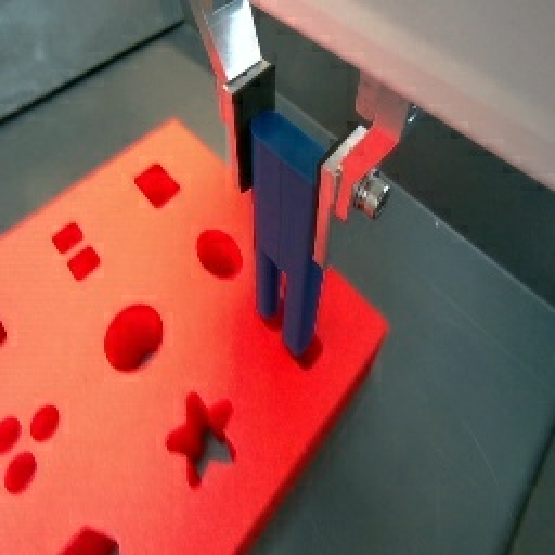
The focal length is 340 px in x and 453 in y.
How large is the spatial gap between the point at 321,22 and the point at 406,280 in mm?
236

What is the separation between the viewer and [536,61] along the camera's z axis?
0.188 feet

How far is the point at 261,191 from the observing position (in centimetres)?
14.8

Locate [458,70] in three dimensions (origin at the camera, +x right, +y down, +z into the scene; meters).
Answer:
(0.037, -0.030, 0.065)

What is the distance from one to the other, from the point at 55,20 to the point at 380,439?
49.6cm

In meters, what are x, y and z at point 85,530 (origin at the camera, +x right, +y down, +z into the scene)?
(-0.090, 0.092, 0.163)

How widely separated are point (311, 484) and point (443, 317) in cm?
14.7

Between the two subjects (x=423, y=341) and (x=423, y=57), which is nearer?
(x=423, y=57)

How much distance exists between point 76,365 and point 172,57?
359 mm

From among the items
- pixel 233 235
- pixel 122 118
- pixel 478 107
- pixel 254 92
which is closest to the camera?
pixel 478 107

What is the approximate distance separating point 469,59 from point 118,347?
0.221 metres

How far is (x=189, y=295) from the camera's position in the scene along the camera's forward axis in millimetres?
222

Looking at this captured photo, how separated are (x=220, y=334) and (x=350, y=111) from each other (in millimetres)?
233

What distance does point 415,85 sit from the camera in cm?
7.2

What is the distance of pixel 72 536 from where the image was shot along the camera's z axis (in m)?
0.161

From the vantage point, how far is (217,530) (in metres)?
0.164

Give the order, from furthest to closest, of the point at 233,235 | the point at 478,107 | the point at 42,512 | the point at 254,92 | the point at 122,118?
the point at 122,118 → the point at 233,235 → the point at 42,512 → the point at 254,92 → the point at 478,107

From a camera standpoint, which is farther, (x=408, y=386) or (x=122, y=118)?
(x=122, y=118)

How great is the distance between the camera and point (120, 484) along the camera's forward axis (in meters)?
0.171

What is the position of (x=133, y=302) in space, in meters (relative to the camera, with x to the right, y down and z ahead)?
(-0.090, 0.012, 0.220)

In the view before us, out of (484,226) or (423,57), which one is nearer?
(423,57)

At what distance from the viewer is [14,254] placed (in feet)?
0.777

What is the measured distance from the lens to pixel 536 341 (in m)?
0.263
